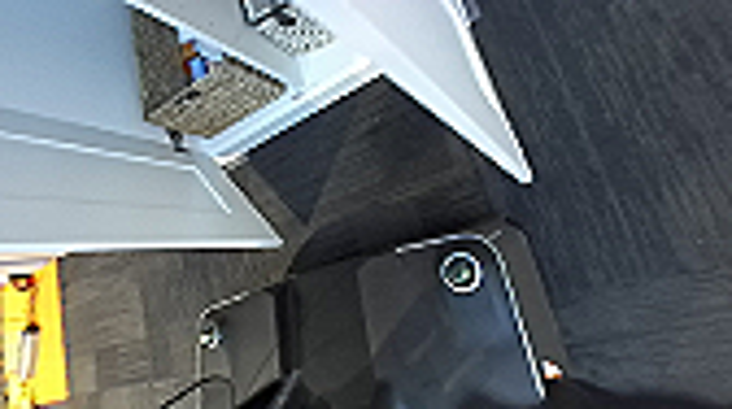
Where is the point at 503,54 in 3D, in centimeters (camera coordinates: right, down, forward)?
(30.2, -31.5, 77.5)

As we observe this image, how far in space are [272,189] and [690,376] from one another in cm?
96.7

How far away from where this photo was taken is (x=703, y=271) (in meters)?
0.602

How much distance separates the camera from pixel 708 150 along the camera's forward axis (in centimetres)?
60.1

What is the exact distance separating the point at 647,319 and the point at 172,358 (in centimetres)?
128.9

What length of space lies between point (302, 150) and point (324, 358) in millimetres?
572

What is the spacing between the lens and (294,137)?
105.9 centimetres

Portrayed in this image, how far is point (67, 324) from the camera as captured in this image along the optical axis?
1606 mm

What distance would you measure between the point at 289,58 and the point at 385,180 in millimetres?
363

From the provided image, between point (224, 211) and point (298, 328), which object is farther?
point (224, 211)

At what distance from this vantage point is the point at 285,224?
1.053 meters

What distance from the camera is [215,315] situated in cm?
79.2

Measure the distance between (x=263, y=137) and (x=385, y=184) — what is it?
413 millimetres

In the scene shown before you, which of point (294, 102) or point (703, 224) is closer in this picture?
point (703, 224)

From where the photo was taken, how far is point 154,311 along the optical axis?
1309 mm

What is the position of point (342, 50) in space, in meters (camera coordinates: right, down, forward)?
(-0.031, -0.369, 0.885)

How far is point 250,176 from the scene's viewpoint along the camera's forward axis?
113.3 cm

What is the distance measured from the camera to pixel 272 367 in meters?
0.687

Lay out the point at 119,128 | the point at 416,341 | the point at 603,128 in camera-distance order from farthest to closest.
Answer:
the point at 119,128 → the point at 603,128 → the point at 416,341

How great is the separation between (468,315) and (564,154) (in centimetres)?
39.1

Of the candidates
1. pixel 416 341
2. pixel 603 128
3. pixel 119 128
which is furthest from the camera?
pixel 119 128

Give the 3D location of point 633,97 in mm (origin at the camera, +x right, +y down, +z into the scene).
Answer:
(483, -192, 655)

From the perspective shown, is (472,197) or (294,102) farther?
(294,102)
